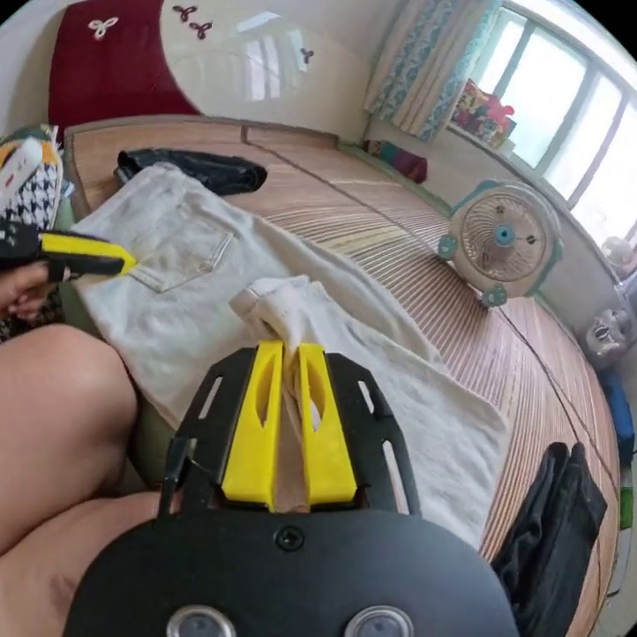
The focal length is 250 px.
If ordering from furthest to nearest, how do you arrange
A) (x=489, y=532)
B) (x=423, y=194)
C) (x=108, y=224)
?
(x=423, y=194), (x=108, y=224), (x=489, y=532)

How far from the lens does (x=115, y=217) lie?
33.3 cm

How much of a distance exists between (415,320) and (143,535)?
0.48 m

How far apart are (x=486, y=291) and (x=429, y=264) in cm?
18.5

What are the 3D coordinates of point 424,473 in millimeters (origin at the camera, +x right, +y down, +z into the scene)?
(132, 179, 244)

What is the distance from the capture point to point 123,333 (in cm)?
24.0

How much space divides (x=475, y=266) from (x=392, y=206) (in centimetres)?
43.2

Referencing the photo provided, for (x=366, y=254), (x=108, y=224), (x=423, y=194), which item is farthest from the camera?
(x=423, y=194)

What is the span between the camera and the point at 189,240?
0.35 meters

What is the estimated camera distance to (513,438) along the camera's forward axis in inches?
13.57

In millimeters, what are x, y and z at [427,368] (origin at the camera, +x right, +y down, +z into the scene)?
(156, 67, 330)

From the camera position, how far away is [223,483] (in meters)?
0.06

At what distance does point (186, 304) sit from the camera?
29.3 cm

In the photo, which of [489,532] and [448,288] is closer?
[489,532]

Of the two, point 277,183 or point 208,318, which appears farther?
point 277,183

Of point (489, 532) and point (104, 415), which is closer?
point (104, 415)

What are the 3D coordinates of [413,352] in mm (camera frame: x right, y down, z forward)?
(136, 45, 338)

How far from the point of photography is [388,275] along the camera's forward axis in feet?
1.70

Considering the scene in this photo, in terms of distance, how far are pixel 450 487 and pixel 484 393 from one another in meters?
0.23

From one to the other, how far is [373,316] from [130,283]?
1.150 feet

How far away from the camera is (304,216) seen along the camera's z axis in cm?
57.1

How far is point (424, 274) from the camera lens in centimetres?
59.7

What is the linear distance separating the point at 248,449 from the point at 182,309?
275mm
